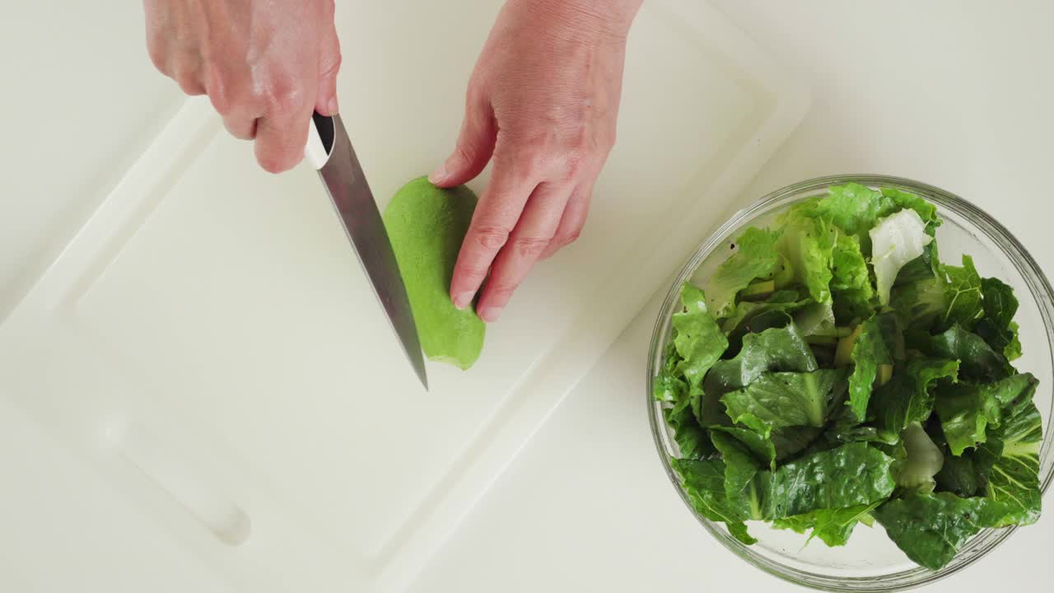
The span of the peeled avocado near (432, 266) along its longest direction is 114 mm.
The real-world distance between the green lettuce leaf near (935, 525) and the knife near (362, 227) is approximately 331 mm.
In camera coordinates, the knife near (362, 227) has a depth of 530 mm.
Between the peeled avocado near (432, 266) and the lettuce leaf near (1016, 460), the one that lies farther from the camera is the peeled avocado.
